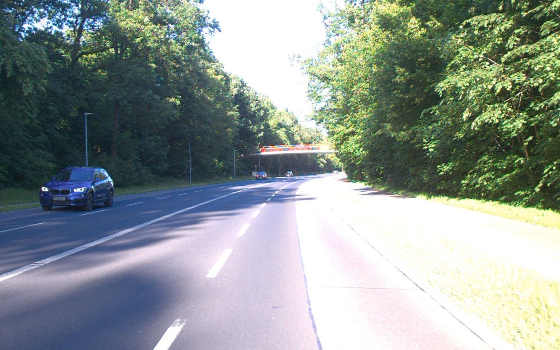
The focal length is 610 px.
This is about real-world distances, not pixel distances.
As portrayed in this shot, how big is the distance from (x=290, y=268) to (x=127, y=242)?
4.85 metres

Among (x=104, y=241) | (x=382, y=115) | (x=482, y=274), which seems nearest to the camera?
(x=482, y=274)

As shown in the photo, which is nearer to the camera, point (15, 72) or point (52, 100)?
point (15, 72)

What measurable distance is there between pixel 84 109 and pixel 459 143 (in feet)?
113

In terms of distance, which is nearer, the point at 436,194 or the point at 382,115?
the point at 436,194

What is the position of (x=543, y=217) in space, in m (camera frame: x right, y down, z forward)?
(7.35, 1.12, 16.91)

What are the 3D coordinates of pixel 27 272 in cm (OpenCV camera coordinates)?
(-383, 140, 932)

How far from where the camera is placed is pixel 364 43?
35049 mm

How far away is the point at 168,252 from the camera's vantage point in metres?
11.6

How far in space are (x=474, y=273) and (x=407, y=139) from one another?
27170mm

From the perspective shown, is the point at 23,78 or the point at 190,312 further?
the point at 23,78

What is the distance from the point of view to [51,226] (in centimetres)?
1654

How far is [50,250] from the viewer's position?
11783 millimetres

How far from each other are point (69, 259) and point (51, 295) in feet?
10.5

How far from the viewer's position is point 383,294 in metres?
7.78

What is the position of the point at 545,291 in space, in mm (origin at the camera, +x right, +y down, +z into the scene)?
(3039, 1274, 6950)

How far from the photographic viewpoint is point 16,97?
3077 cm

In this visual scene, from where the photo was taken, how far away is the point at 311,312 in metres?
6.74

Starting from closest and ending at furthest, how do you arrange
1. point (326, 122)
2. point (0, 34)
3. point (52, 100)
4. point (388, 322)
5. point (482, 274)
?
point (388, 322)
point (482, 274)
point (0, 34)
point (52, 100)
point (326, 122)

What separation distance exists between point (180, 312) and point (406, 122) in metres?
26.2

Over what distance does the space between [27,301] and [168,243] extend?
558cm

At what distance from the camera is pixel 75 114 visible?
146ft

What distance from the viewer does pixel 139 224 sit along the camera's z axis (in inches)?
682
